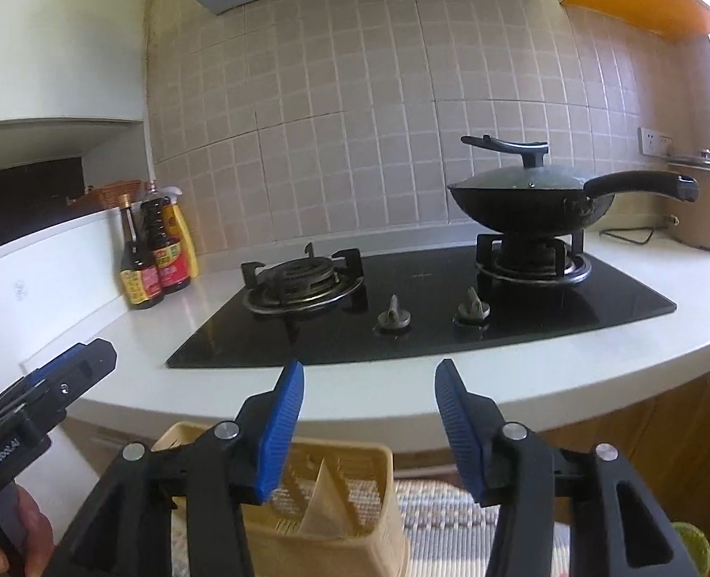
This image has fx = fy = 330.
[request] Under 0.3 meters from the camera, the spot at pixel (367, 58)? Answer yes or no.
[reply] No
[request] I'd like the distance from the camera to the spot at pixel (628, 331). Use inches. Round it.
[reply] 11 inches
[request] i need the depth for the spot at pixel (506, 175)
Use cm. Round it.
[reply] 46 centimeters
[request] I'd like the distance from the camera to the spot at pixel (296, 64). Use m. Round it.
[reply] 0.68 meters
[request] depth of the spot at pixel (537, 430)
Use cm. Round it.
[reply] 26 centimeters
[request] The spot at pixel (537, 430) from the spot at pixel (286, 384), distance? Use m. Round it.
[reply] 0.27 meters
